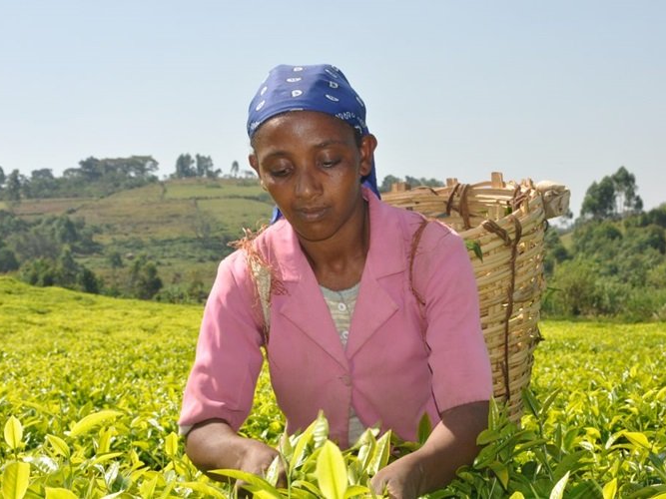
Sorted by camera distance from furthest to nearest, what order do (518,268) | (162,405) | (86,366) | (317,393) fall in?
1. (86,366)
2. (162,405)
3. (518,268)
4. (317,393)

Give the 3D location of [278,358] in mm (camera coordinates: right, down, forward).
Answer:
(-157, 314, 2250)

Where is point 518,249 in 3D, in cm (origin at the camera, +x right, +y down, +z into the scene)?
(68, 0, 282)

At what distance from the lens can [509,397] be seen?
290 centimetres

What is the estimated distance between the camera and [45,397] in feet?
13.7

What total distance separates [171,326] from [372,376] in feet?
56.6

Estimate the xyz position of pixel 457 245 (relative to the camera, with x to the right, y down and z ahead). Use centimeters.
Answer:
(34, -1, 214)

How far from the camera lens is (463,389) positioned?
189cm

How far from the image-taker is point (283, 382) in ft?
7.50

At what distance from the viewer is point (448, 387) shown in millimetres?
1913

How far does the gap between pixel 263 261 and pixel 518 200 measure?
124cm

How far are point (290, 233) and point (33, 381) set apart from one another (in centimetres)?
378

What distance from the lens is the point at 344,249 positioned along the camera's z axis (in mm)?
2246

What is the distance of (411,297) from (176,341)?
987 centimetres

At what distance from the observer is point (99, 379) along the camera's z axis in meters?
5.43

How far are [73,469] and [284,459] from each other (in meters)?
0.46

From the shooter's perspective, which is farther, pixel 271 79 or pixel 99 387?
pixel 99 387

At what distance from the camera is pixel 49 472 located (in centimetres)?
146

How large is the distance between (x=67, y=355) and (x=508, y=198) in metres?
7.18

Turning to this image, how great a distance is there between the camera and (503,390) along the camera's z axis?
9.43 feet

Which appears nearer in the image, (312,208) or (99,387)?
(312,208)

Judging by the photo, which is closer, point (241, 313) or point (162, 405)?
point (241, 313)

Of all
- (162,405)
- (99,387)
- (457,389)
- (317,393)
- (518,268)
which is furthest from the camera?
(99,387)
